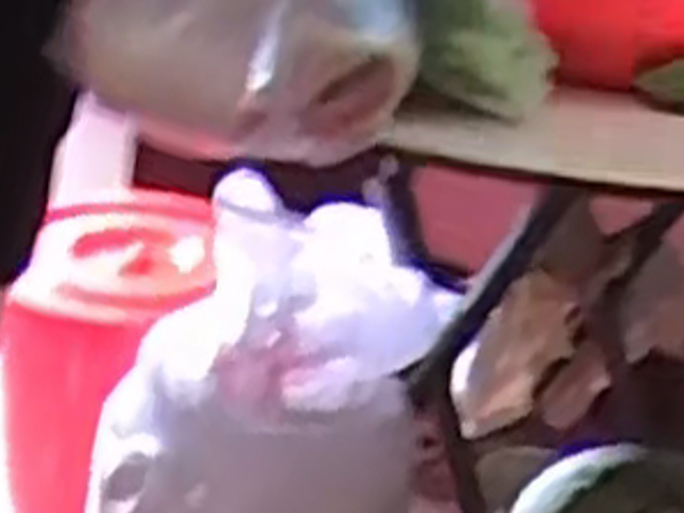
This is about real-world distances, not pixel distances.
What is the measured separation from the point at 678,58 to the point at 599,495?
63.1 centimetres

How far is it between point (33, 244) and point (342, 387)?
19.80 inches

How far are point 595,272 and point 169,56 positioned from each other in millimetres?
803

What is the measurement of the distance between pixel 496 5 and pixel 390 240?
450 mm

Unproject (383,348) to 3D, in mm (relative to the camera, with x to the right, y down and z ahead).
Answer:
(40, 90, 1644)

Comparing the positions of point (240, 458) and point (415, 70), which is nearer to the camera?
point (415, 70)

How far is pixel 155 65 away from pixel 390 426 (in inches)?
21.57

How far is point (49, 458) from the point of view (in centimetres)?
197.9

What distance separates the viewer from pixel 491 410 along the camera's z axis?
6.717 ft

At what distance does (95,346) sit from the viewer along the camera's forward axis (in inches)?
71.81

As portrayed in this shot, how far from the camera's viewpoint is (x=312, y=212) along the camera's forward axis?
1.63 meters

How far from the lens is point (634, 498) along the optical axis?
72.87 inches

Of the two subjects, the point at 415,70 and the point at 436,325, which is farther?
the point at 436,325

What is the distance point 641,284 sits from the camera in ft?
6.29

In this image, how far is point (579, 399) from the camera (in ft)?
6.91

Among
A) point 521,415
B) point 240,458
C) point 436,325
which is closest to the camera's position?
point 240,458

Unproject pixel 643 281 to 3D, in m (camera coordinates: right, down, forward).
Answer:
(0.342, 0.029, 1.913)

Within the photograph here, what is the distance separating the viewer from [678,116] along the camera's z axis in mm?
1356

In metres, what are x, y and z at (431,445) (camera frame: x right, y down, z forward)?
(0.112, 0.236, 2.097)

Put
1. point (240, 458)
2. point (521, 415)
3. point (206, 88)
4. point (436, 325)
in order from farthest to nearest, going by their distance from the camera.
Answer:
point (521, 415)
point (436, 325)
point (240, 458)
point (206, 88)

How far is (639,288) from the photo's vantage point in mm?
1929

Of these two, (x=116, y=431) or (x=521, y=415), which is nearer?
(x=116, y=431)

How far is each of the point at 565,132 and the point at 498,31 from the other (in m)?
0.10
